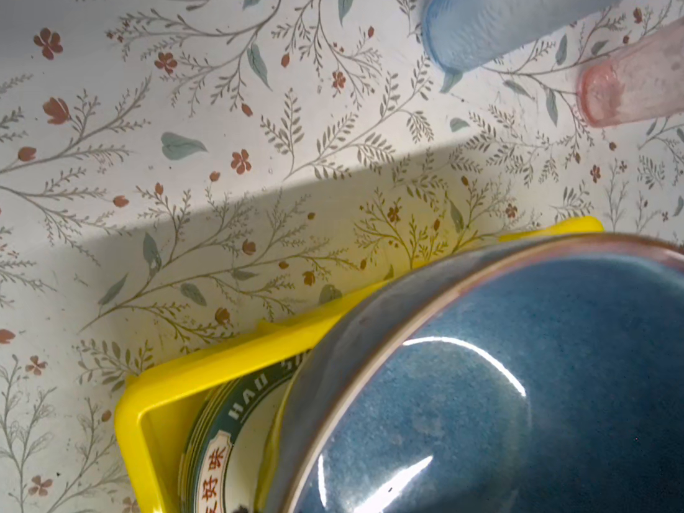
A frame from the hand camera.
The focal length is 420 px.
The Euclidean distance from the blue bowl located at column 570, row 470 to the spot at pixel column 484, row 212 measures 30.9 cm.
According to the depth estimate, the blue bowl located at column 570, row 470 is 15.3 cm from the camera.
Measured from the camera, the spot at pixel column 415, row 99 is 40.0 cm away.
